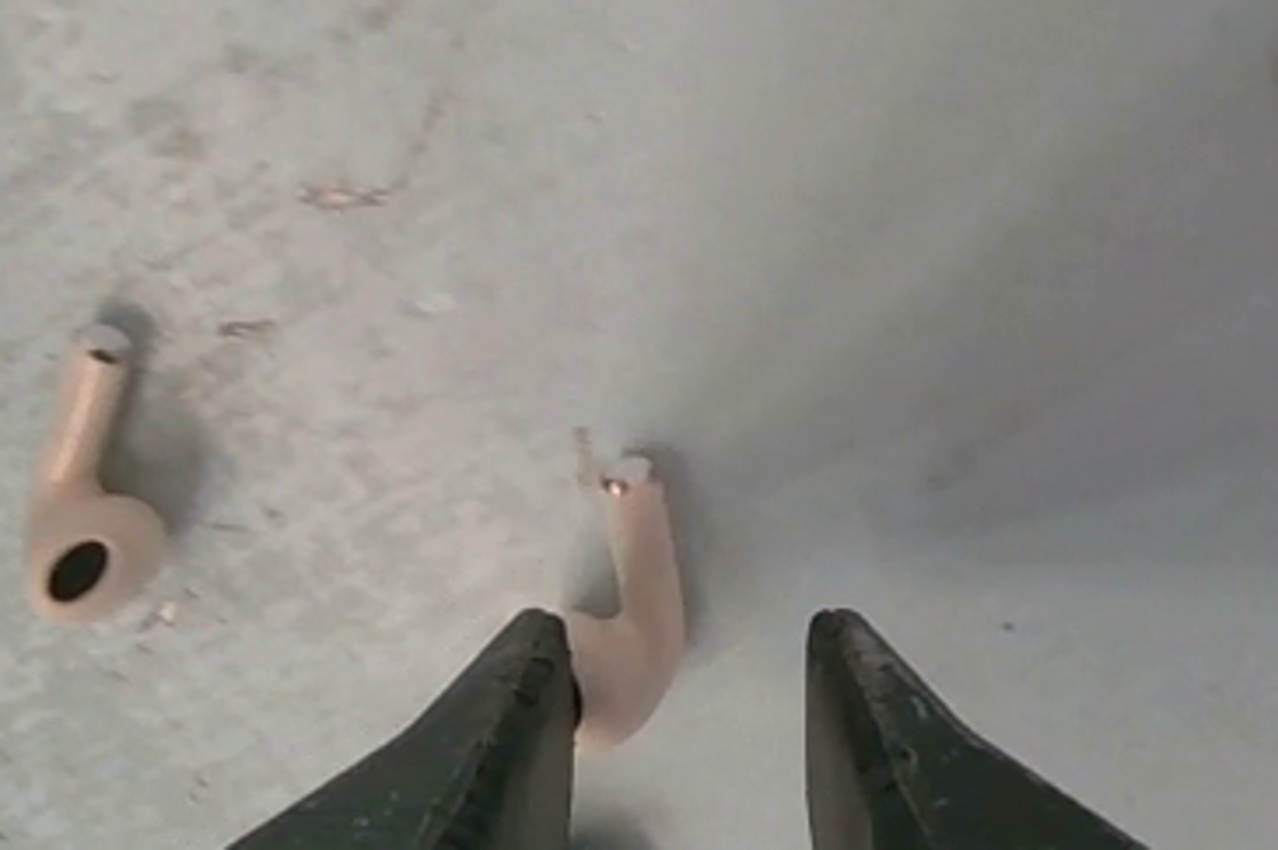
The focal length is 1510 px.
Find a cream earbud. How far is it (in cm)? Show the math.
Pixel: (92, 533)
Edge pixels: (96, 327), (96, 617)
Size in pixels = 617 - 327 = 290 px
Real size ≈ 3.0 cm
Depth = focal length × real size / size in pixels = 1510 × 3.0 / 290 = 15.6 cm
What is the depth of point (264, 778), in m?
0.183
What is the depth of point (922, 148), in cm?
13.8
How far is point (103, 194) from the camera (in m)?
0.149
